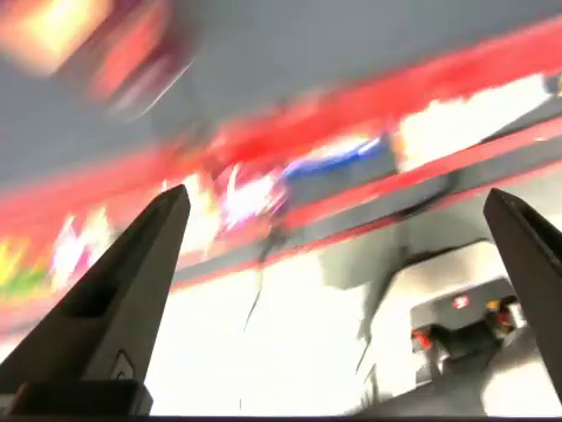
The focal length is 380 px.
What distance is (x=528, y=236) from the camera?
96mm

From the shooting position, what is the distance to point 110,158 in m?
0.26

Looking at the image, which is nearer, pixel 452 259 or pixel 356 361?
pixel 452 259

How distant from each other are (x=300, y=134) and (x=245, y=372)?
1.07m

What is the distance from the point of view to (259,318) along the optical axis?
1.13 m

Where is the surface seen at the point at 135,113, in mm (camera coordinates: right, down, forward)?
(-97, -65, 267)

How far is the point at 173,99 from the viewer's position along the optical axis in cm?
26.5

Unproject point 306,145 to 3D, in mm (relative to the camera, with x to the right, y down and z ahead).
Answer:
(19, -46, 277)

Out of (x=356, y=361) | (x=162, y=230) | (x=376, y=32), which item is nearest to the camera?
(x=162, y=230)

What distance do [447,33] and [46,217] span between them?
0.31 m

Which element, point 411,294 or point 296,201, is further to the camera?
point 411,294

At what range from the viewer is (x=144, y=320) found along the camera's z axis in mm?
95

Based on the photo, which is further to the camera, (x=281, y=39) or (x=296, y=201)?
(x=296, y=201)

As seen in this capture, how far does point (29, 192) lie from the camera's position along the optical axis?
0.894 ft

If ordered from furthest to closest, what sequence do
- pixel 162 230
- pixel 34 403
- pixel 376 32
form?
pixel 376 32 > pixel 162 230 > pixel 34 403

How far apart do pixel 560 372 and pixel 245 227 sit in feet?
2.10

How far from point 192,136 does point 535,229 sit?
211 millimetres

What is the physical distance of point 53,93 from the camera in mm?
279

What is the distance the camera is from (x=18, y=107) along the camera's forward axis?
0.28 m

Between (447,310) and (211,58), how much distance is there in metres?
0.86

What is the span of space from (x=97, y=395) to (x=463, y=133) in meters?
0.69

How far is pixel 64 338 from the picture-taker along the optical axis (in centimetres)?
7.5

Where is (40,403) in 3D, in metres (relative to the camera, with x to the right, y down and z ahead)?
(-0.038, 0.031, 0.064)
